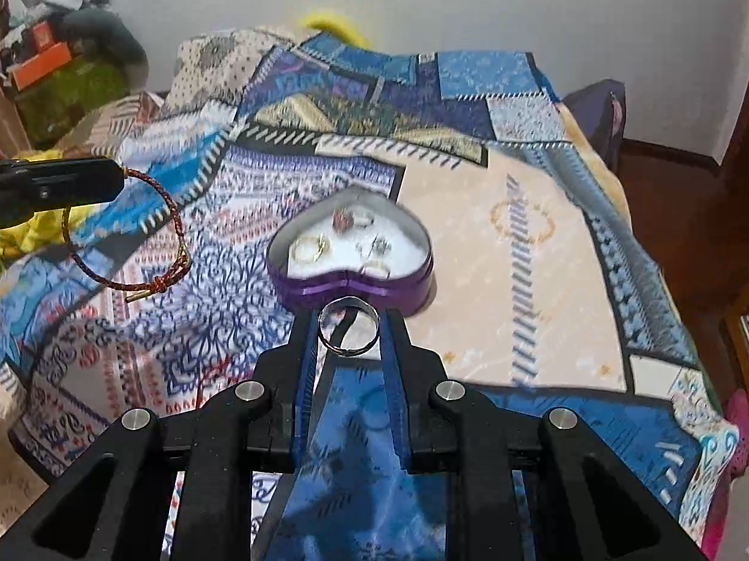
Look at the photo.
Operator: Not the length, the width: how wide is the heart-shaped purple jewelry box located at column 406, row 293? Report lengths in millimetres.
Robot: 102 millimetres
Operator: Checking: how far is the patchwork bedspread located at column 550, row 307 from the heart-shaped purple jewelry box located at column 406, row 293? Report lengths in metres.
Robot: 0.093 metres
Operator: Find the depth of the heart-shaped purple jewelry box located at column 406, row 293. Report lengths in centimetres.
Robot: 20.8 centimetres
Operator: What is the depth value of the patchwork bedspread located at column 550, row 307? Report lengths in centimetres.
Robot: 20.0 centimetres
